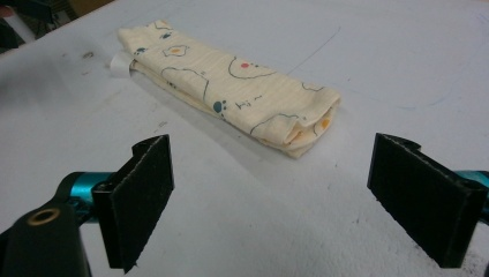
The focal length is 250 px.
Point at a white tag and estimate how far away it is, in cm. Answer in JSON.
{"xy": [122, 59], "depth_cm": 31.5}
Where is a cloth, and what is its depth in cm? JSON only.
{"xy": [277, 107], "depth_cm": 20.4}
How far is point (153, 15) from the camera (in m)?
0.43
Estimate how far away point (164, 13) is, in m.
0.43
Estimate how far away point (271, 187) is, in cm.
18.0
